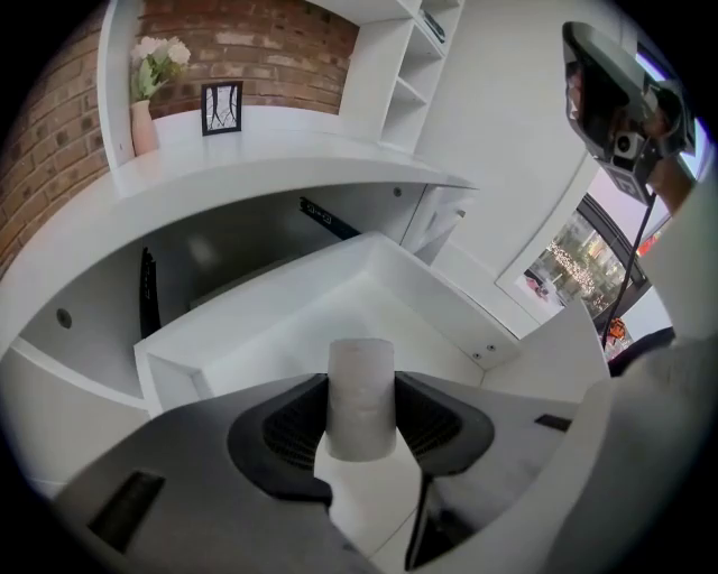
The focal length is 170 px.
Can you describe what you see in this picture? Your gripper is holding a whitish cylinder over an open white drawer, beneath a white surface with a vase of flowers and a picture frame by a brick wall.
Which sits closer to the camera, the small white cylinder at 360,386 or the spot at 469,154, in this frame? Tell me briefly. It looks like the small white cylinder at 360,386 is nearer.
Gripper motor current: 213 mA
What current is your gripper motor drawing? My gripper motor is drawing 213 mA.
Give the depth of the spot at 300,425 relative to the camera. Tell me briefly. Maybe 2.9 inches.
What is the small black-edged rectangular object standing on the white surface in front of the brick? It is a small picture frame with a black border.
